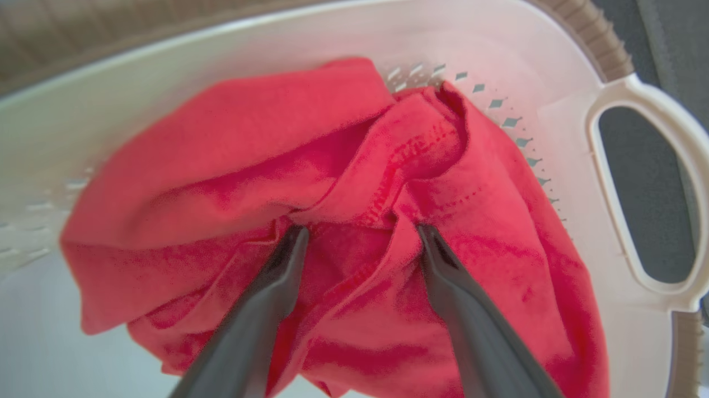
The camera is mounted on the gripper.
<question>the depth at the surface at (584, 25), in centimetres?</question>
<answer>10.3 cm</answer>
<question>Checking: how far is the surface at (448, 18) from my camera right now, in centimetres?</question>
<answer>11.3 cm</answer>
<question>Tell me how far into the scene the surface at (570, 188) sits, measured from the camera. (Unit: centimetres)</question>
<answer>13.6 cm</answer>
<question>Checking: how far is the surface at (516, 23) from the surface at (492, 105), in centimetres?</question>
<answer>3.9 cm</answer>
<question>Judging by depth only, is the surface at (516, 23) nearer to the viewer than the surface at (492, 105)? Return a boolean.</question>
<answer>True</answer>
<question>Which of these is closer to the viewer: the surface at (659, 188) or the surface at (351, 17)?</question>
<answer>The surface at (351, 17)</answer>
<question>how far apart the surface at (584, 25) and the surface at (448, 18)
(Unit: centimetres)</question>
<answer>5.2 cm</answer>
